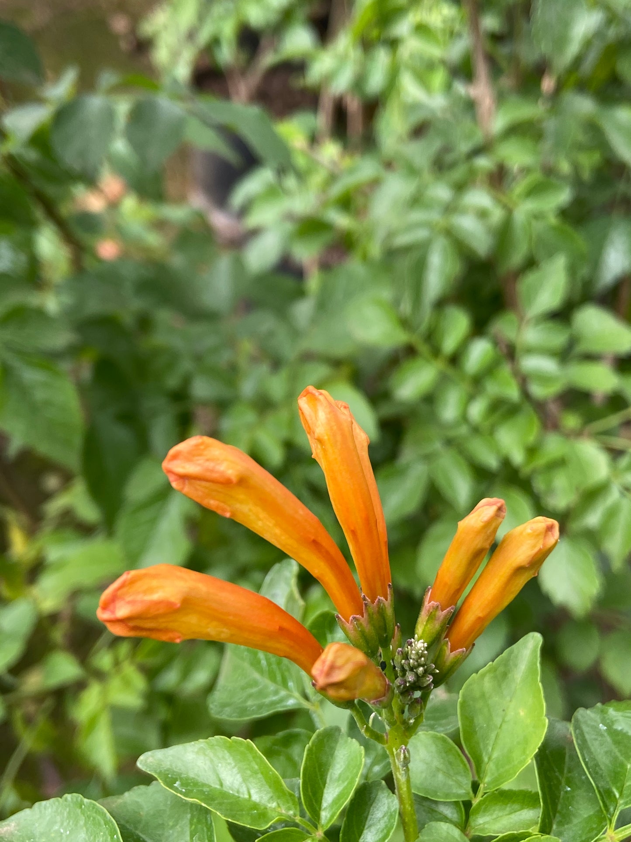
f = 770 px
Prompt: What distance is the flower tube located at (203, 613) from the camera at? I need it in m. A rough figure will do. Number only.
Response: 0.13

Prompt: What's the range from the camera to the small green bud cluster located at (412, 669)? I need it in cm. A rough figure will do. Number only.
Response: 13

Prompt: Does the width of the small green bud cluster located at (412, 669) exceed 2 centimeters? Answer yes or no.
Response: No

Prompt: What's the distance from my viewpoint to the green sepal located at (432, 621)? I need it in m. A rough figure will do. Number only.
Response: 0.14

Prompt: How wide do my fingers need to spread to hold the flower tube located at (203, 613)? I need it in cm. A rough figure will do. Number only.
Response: 1

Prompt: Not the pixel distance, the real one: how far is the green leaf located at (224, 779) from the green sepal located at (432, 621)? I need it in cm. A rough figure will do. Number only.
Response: 4

